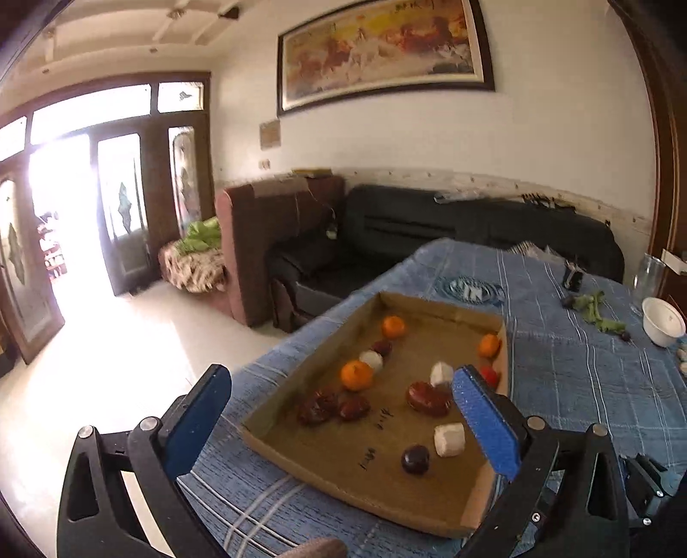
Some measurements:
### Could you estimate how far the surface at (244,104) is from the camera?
about 7.4 feet

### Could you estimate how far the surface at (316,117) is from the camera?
about 6.2 feet

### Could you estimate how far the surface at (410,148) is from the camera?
about 5.2 feet

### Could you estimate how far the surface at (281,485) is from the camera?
about 0.5 feet

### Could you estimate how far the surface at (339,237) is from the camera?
about 5.7 feet

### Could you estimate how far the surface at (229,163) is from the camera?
about 9.0 feet

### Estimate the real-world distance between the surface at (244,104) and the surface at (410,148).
about 6.6 feet

